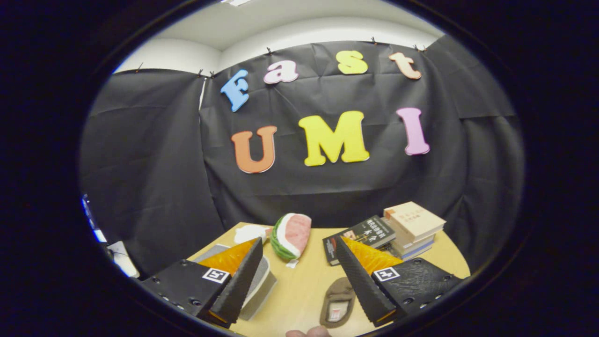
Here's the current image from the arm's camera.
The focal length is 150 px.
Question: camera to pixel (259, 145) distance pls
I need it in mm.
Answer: 876 millimeters

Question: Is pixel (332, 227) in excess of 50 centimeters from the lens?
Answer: yes

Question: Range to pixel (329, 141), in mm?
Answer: 778 millimeters

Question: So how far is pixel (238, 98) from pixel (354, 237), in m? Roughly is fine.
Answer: 1.15 meters

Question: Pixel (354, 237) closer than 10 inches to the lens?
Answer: no

